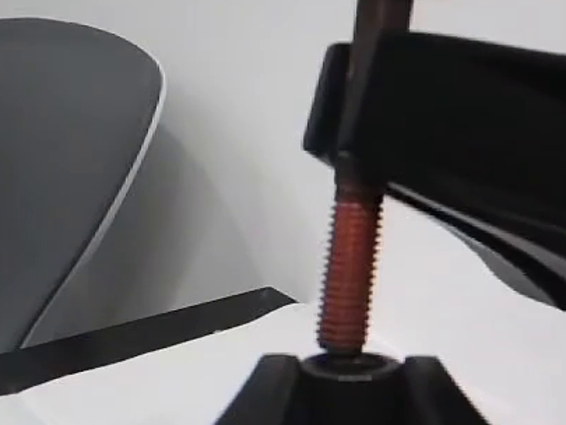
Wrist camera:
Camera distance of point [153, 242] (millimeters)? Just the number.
1015
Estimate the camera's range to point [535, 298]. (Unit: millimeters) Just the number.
157
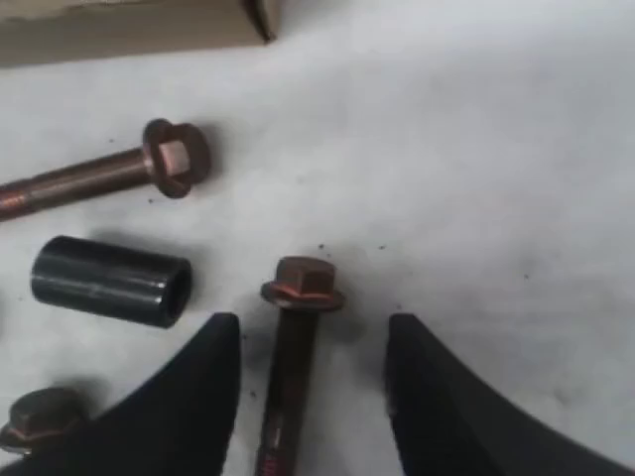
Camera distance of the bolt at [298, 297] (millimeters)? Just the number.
110
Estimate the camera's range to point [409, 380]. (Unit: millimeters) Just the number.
102
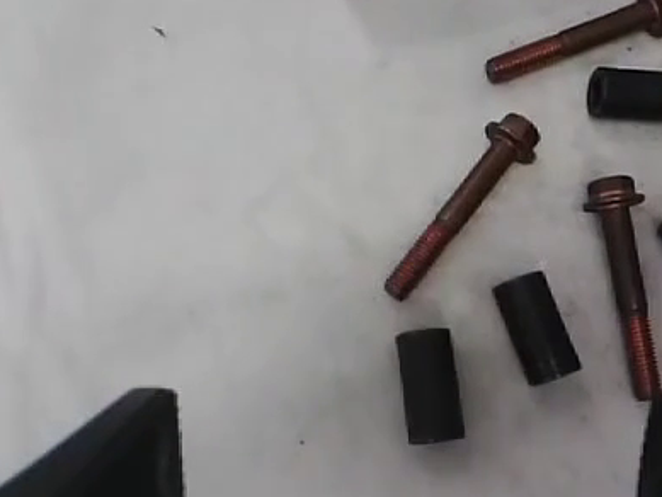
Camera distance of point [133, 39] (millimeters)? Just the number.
286
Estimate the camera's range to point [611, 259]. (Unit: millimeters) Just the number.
272
